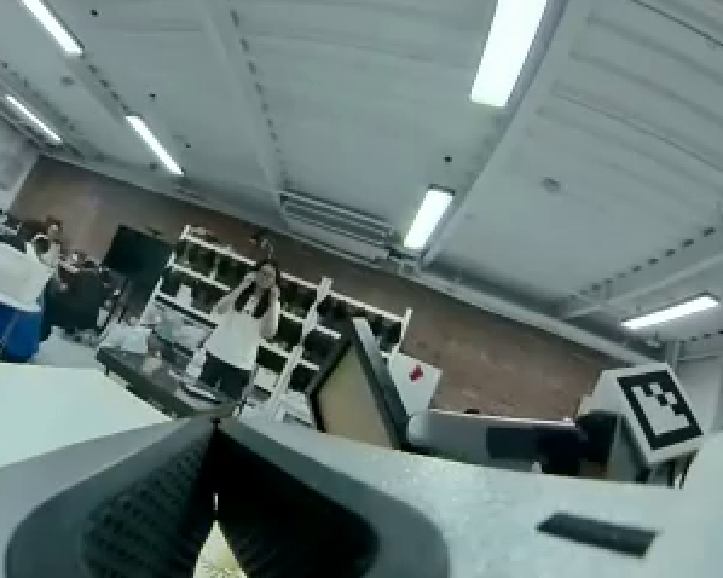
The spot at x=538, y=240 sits 3680 millimeters from the camera.
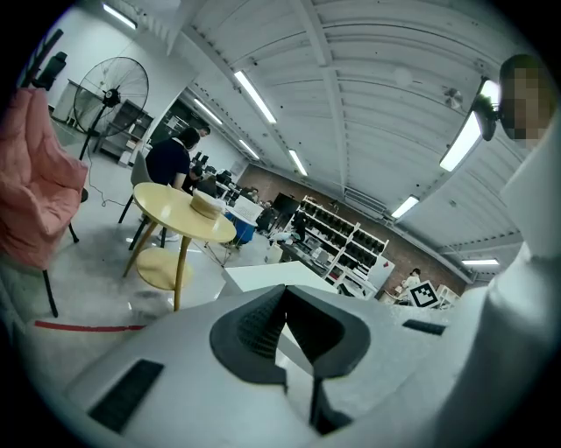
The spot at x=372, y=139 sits 1800 millimeters from the camera.
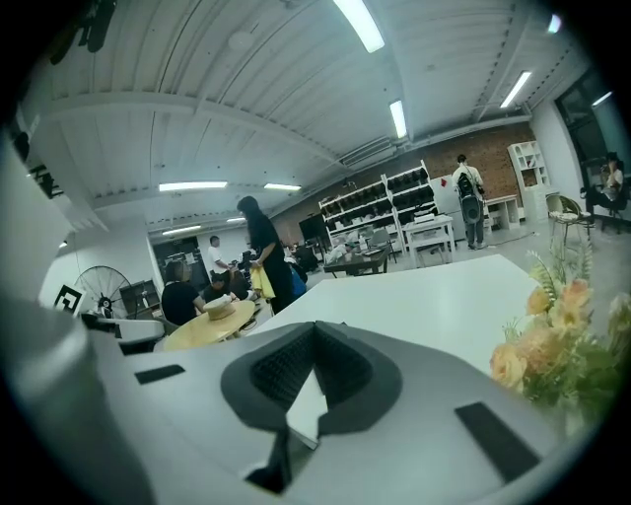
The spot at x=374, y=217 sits 3595 millimeters from the camera.
